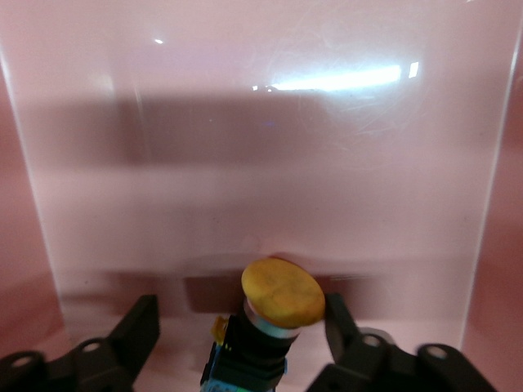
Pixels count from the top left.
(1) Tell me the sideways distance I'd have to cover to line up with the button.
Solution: 2 cm right.
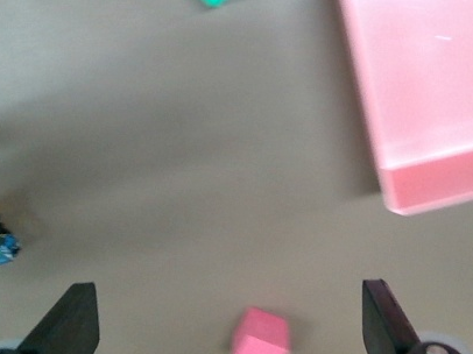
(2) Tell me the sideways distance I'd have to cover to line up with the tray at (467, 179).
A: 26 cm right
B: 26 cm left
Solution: A
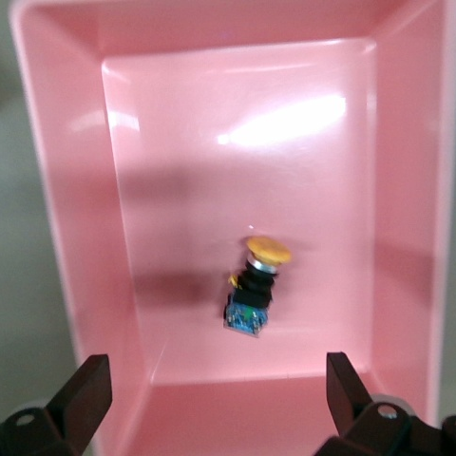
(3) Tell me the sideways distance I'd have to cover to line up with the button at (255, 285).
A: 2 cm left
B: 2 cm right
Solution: B
